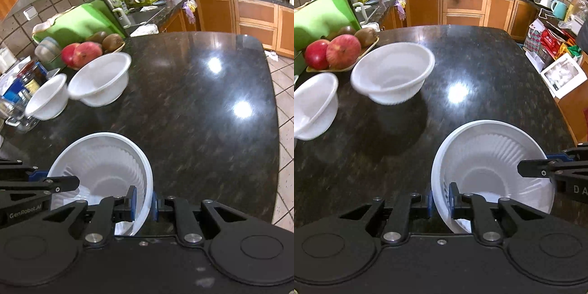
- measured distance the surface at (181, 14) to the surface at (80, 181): 1.693 meters
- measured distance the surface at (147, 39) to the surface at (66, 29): 0.320 meters
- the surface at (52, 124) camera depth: 0.319 meters
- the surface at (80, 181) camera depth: 0.190 meters
